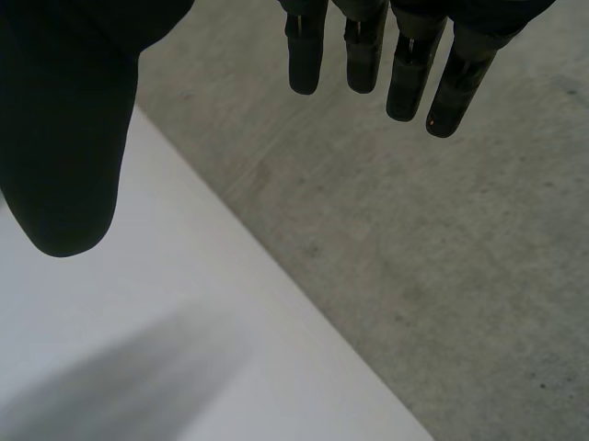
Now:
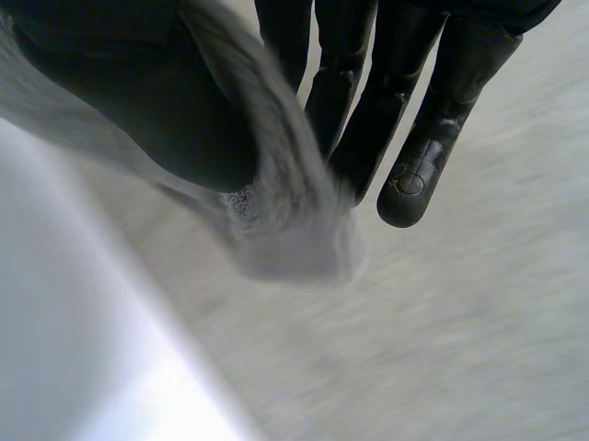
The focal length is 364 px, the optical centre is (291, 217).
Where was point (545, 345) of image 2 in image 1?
out of view
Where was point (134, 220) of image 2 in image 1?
[249, 182]
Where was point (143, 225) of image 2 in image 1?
[256, 186]
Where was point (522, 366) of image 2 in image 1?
out of view
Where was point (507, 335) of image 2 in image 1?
out of view
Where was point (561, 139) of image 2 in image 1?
out of view
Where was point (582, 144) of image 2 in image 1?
out of view
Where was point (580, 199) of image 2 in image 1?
out of view
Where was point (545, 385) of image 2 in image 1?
out of view
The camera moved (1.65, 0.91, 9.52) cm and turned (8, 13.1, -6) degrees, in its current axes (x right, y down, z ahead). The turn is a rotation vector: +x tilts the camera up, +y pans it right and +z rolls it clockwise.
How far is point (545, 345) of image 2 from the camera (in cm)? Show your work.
Match in image 1: out of view, so can't triangulate
Depth ≈ 54.3 cm
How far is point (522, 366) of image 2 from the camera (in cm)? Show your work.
Match in image 1: out of view, so can't triangulate
Depth ≈ 54.3 cm
